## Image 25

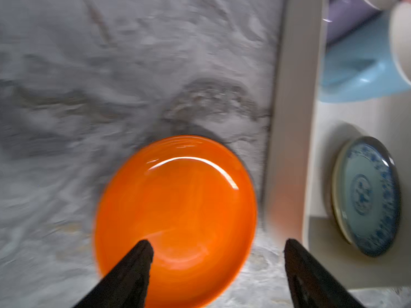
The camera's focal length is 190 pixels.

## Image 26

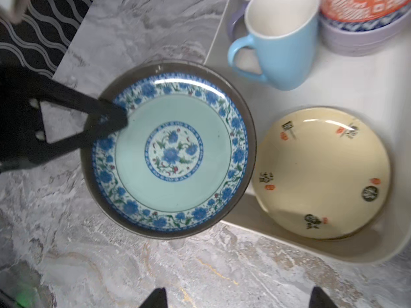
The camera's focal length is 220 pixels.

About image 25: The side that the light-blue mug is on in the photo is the right.
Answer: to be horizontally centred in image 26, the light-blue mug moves left.
